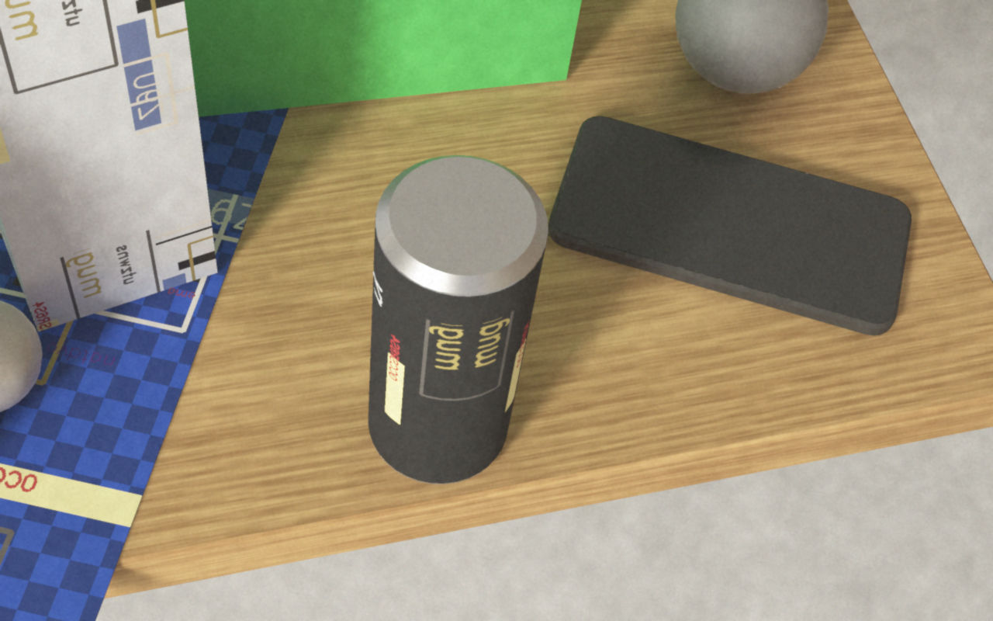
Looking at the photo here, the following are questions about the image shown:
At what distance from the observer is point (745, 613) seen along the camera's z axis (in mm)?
1454

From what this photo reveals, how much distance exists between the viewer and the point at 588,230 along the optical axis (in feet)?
1.955

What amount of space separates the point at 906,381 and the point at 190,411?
0.928ft

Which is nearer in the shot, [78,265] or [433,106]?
[78,265]

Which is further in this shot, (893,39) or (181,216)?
(893,39)

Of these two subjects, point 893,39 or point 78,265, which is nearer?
point 78,265

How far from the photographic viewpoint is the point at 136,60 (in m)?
0.462

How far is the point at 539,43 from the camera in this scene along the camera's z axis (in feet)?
2.054

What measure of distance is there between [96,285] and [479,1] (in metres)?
0.194

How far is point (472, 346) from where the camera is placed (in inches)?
17.76

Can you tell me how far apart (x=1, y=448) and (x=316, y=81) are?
0.664 feet

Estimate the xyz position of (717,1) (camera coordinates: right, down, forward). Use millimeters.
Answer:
(94, -131, 610)

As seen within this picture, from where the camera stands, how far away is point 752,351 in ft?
1.904

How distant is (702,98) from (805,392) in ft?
0.508

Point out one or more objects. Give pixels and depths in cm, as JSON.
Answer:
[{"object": "can", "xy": [451, 313], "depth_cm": 43.4}]

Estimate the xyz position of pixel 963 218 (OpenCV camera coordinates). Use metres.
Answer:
(0.573, -0.113, 1.764)

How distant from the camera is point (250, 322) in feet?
1.857

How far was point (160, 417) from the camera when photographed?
1.767ft
